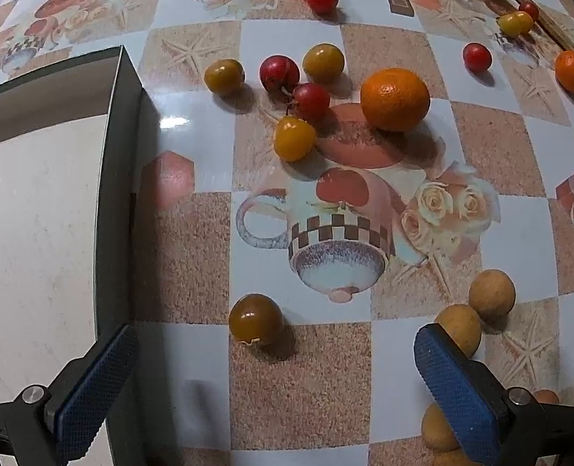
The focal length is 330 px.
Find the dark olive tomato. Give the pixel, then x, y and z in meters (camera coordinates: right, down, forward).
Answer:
(255,318), at (-0.012, 0.034, 0.129)

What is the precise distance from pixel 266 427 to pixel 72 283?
0.384ft

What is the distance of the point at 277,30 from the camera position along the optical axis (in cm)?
18.8

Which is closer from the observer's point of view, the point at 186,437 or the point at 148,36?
the point at 186,437

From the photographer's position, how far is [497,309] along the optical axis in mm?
133

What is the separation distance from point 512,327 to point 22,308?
26.9cm

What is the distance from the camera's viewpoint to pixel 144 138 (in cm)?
16.6

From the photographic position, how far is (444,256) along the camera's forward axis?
157mm

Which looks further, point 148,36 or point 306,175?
point 148,36

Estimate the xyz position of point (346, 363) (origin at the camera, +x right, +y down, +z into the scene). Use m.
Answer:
(0.028, 0.060, 0.143)

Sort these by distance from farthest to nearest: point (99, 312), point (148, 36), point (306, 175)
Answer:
1. point (148, 36)
2. point (306, 175)
3. point (99, 312)

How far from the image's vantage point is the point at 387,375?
0.143 metres

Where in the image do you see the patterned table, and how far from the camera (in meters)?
[314, 404], 0.138 meters

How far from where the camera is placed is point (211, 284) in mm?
150

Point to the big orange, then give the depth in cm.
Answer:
(395, 99), 14.5 cm

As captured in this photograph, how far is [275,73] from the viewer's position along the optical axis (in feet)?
0.517

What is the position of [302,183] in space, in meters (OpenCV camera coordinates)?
(0.008, -0.024, 0.163)

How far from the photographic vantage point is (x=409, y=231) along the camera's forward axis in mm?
159

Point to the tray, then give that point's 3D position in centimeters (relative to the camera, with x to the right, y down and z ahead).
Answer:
[120, 206], at (-7.9, -1.3, 14.4)

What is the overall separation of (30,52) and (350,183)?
0.275m

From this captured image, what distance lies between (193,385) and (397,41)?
9.47 inches
